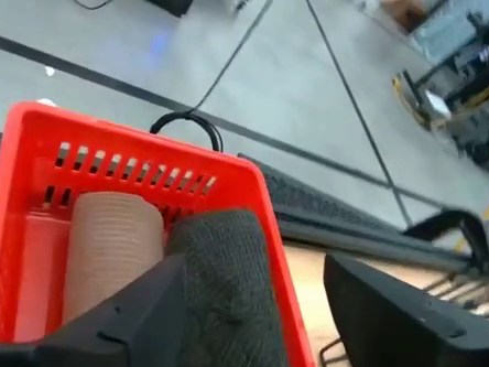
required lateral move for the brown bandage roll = left
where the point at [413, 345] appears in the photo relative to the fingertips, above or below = below
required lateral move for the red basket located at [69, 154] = left
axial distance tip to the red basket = 4.3 cm
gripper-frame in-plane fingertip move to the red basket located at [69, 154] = left by 7.1 cm, then up by 2.5 cm
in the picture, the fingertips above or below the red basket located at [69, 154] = below
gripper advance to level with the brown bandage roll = 3.0 cm
